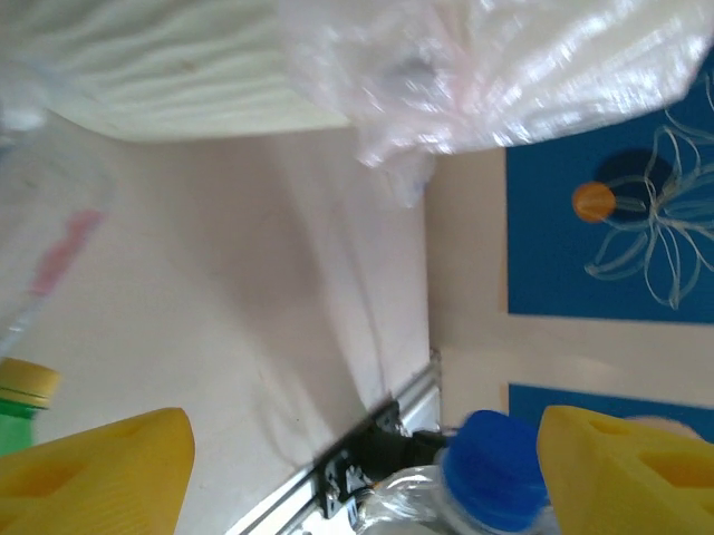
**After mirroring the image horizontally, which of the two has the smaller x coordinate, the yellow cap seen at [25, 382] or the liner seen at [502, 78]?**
The liner

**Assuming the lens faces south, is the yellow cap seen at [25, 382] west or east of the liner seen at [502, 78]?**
East

